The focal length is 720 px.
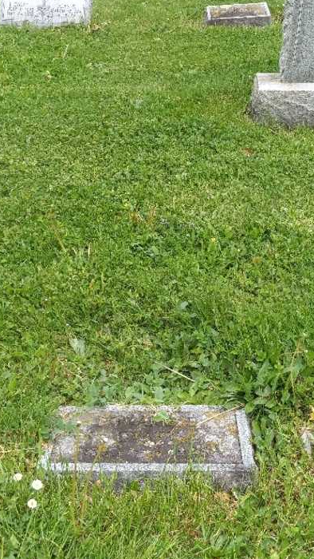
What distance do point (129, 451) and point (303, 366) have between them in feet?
2.74

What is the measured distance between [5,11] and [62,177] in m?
4.22

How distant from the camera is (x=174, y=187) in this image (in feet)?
14.5

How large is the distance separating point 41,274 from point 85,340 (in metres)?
0.53

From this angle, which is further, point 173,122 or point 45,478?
point 173,122

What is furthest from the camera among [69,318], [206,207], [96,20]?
[96,20]

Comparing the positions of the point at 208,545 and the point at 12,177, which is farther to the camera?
the point at 12,177

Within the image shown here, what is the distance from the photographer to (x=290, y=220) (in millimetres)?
4038

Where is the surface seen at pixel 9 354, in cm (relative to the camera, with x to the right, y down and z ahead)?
(-65, 33, 319)

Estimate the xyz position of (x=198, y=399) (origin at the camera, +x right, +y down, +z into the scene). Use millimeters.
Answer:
(169, 483, 2971)

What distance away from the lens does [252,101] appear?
5256 millimetres

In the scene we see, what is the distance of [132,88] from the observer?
5.90 metres

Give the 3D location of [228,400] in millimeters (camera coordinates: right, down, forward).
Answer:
(288, 485, 2965)

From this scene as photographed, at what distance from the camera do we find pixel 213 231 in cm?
393

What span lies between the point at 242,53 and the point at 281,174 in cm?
266

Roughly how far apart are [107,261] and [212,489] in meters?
1.55

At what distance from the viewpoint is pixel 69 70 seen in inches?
253

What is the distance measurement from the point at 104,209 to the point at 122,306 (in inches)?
35.8

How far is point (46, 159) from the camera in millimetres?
4774

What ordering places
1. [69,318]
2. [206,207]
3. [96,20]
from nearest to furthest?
[69,318], [206,207], [96,20]

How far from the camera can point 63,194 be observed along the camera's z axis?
435cm

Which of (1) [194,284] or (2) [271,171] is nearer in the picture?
(1) [194,284]

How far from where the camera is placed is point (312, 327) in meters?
3.23
